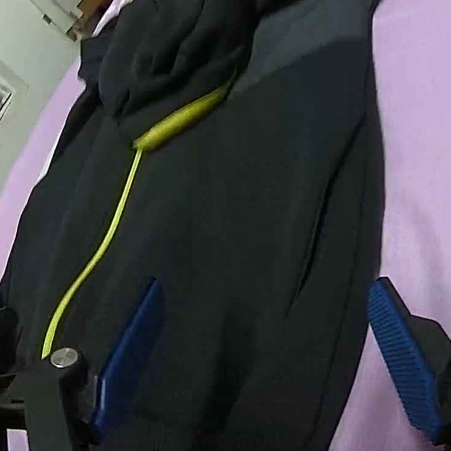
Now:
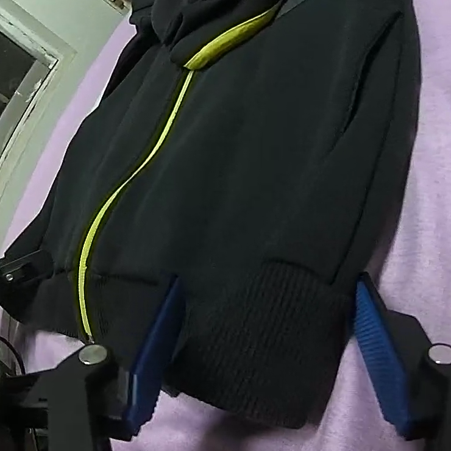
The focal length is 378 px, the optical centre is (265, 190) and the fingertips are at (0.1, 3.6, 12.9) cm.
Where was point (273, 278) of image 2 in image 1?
[244, 448]
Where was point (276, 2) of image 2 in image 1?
[229, 79]
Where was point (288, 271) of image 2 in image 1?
[260, 443]
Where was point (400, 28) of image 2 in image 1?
[363, 143]
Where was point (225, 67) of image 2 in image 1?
[176, 153]
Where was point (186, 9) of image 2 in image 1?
[133, 84]
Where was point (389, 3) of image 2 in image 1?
[352, 109]
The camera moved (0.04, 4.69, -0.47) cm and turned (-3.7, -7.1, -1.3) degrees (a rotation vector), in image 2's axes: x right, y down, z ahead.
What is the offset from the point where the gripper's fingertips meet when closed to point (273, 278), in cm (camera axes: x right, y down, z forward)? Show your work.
Match in image 1: (244, 448)
Lens distortion: too large to triangulate
Depth ≈ 11.7 cm
Right of the camera = (x − centre x) × depth / focal length = (273 − 265) × 11.7 / 378 = 0.2 cm
Down from the camera = (y − centre y) × depth / focal length = (278 − 190) × 11.7 / 378 = 2.7 cm
From the fingertips = (right, down, depth) − fingertips = (0.2, 2.7, 11.7) − (0.1, 3.6, 12.9) = (0.1, -0.9, -1.2) cm
Would closing now pinch that exact spot? maybe
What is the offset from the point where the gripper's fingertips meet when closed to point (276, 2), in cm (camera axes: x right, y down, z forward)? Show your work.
Match in image 1: (229, 79)
Lens distortion: too large to triangulate
Depth ≈ 25.4 cm
Right of the camera ≈ 0.8 cm
Down from the camera ≈ -13.9 cm
From the fingertips = (right, down, depth) − fingertips = (0.8, -13.9, 25.4) − (0.1, 3.6, 12.9) = (0.7, -17.5, 12.5) cm
Would closing now pinch that exact spot? no
